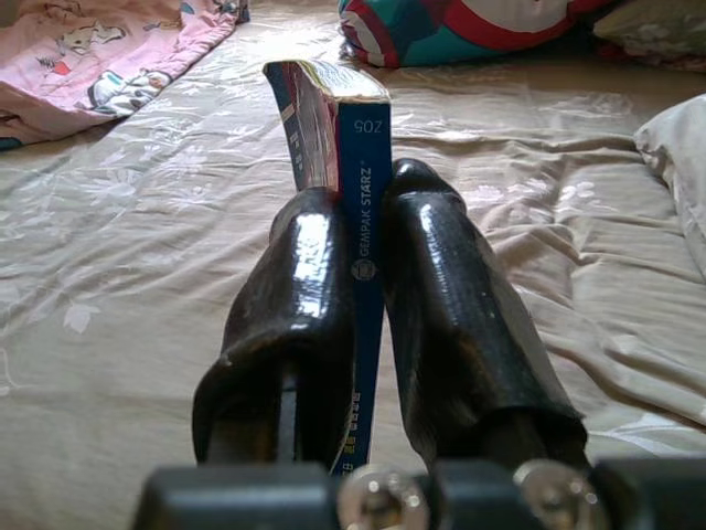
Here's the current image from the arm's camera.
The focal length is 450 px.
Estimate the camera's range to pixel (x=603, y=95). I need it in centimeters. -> 73.0 cm.
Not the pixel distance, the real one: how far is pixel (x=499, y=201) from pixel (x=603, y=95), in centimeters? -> 35.9 cm.
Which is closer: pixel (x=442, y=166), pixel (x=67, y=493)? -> Pixel (x=67, y=493).
